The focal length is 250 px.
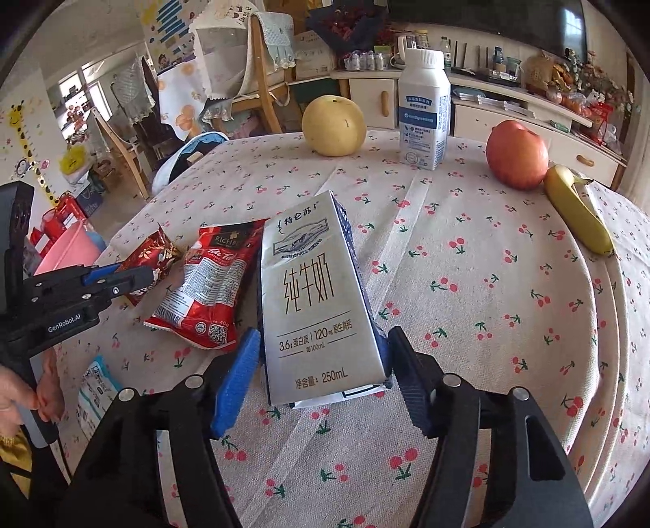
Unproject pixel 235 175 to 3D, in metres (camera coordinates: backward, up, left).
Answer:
(-0.310, 0.128, 0.124)

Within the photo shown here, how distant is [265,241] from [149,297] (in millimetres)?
134

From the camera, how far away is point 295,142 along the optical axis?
13.81 inches

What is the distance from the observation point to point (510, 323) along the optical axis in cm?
12.3

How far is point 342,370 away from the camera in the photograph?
0.094 m

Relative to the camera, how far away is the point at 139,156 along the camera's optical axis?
1.340 meters

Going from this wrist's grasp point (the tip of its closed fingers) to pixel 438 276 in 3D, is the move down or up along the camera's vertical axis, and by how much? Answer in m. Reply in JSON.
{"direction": "up", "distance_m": 0.031}

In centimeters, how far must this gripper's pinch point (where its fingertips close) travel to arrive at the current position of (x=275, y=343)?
2.9

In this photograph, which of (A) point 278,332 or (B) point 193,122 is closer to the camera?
(A) point 278,332

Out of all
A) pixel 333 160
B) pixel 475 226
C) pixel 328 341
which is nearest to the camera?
pixel 328 341

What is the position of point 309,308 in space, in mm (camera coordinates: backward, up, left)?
(-118, -18, 8)

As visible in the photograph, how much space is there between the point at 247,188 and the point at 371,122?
1.193 meters

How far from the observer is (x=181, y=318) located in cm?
14.4

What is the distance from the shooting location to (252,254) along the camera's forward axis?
0.594 ft

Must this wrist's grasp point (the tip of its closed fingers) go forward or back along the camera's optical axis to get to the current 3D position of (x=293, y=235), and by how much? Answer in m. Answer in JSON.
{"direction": "forward", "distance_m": 0.022}

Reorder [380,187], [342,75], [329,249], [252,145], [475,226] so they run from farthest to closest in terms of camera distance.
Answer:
[342,75] > [252,145] > [380,187] > [475,226] > [329,249]

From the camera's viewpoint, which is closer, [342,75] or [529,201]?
[529,201]

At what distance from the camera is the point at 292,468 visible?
0.097 meters

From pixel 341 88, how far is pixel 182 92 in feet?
2.835

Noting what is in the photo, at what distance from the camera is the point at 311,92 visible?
1220 millimetres

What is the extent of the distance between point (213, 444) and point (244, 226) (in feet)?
0.552

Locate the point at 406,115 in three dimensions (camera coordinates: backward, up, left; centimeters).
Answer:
(-21.4, 15.8, -8.2)

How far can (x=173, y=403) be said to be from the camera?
2.37 inches

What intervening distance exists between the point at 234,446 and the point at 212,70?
4.787 ft

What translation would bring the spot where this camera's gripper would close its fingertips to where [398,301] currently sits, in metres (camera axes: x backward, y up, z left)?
(-0.022, 0.016, -0.044)

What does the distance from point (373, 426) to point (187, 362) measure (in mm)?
125

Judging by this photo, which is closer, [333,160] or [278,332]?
[278,332]
